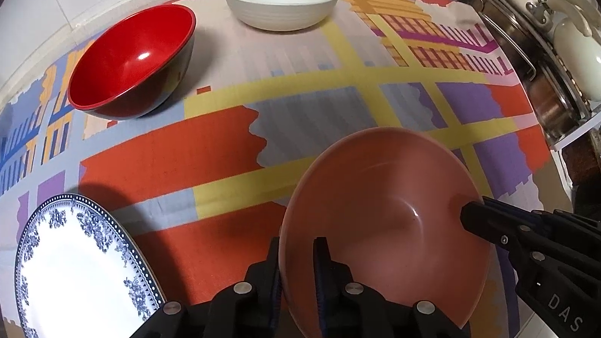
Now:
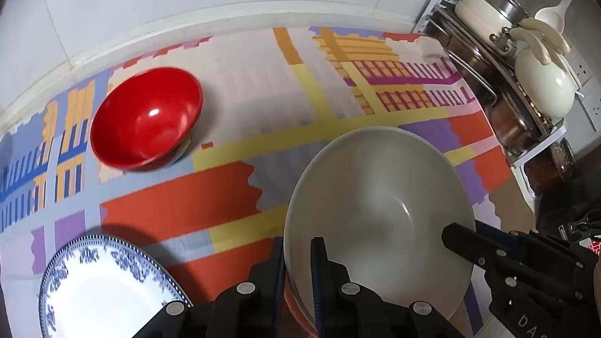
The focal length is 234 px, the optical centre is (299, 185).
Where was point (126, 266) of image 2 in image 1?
[90, 231]
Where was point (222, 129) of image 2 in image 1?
[223, 72]
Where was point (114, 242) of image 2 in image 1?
[81, 203]
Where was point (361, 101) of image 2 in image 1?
[392, 52]
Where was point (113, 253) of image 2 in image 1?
[79, 215]
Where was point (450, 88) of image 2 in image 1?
[486, 57]
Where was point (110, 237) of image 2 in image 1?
[78, 197]
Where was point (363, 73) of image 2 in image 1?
[393, 26]
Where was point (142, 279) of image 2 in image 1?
[105, 248]
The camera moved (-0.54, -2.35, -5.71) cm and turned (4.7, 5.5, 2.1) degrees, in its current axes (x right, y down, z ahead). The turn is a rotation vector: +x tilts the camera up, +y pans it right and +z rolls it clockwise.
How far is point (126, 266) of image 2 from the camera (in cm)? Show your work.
Match in image 1: (90, 231)
Lens distortion: too large to triangulate
Depth by eye ≈ 15.2 cm
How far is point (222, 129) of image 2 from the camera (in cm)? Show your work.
Match in image 1: (223, 72)
Lens distortion: too large to triangulate
Depth by eye ≈ 24.9 cm
